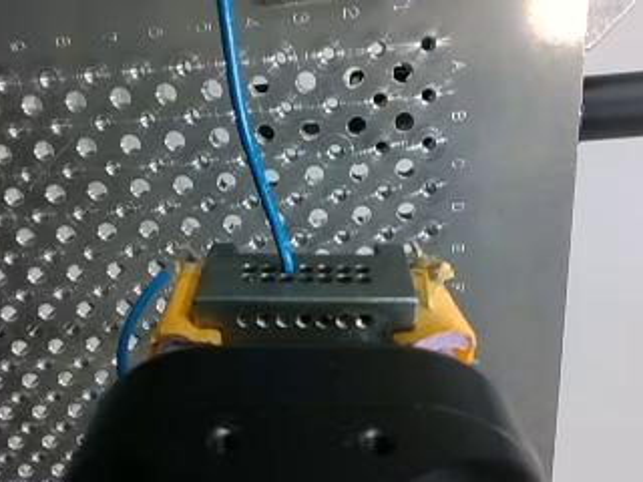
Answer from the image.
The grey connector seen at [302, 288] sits 4.7 inches from the camera.
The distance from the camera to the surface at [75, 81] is 10.4 inches.
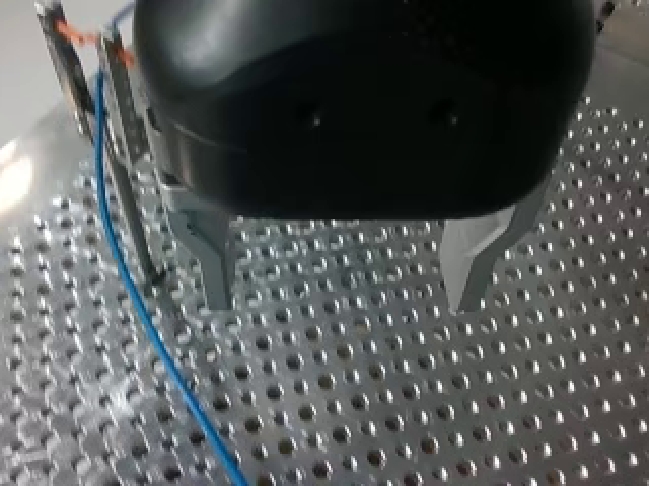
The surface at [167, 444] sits 11.8 inches from the camera.
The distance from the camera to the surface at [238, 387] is 12.5 inches.
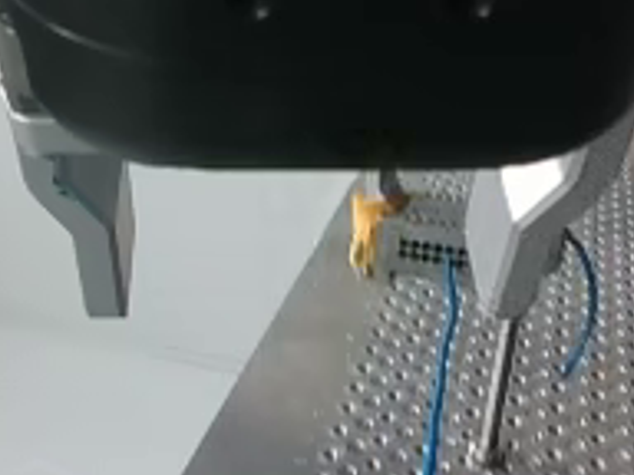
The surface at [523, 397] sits 21.4 inches from the camera.
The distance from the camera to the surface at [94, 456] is 59.9 inches.
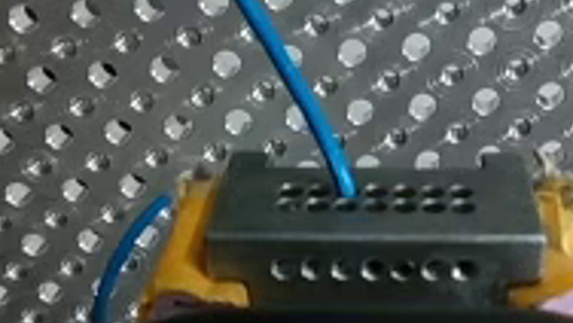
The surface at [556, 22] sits 11.7 inches from the camera.
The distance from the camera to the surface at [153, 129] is 12.7 inches.
